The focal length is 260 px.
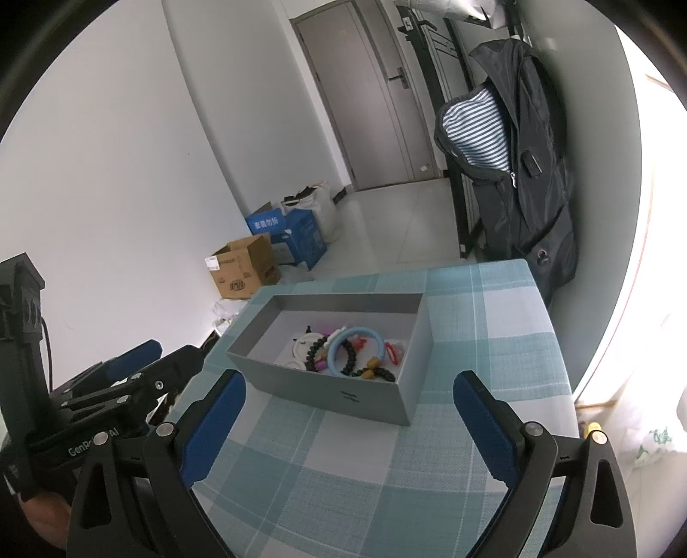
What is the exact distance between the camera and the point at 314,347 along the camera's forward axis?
0.871 feet

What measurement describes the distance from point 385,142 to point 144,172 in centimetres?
198.0

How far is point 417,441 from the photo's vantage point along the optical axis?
0.18 m

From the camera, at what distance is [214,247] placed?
1.11m

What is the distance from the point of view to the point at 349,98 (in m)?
1.87

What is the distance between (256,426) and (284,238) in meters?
1.16

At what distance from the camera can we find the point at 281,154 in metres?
1.59

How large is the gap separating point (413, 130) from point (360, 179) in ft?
2.35

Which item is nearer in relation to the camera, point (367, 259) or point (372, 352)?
point (372, 352)

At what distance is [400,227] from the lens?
59.33 inches

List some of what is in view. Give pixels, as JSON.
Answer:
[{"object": "light blue ring", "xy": [355, 350]}]

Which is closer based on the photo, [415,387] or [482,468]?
[482,468]

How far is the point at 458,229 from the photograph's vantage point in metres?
0.96

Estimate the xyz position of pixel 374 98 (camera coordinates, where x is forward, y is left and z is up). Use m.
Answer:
(1.824, -0.204, 1.726)

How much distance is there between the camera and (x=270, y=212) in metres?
1.23

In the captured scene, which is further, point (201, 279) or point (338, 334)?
point (201, 279)

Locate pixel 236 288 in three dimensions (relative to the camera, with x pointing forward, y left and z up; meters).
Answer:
(1.051, 0.487, 0.037)

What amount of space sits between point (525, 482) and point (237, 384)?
103 millimetres
